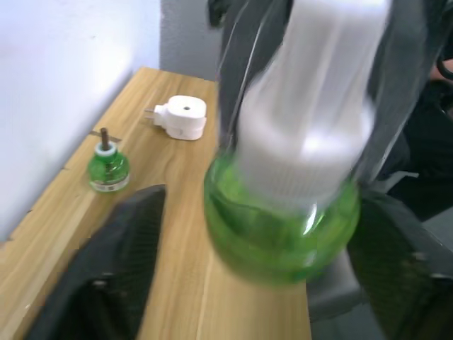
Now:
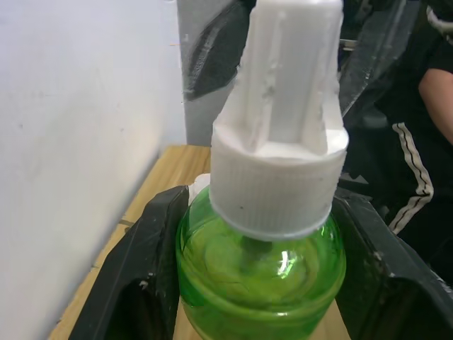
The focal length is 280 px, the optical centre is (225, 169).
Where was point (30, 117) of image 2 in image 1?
out of view
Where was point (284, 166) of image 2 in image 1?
moved
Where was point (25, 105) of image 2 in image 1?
out of view
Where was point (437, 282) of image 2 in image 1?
on the gripper
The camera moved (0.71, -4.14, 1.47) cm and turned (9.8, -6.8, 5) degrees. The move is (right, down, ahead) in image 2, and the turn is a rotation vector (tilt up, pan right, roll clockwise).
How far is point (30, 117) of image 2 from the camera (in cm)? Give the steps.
Match in image 1: out of view, so can't triangulate
Depth ≈ 24.6 cm
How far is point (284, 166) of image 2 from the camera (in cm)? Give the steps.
Match in image 1: it moved, so can't triangulate
Depth ≈ 5.2 cm
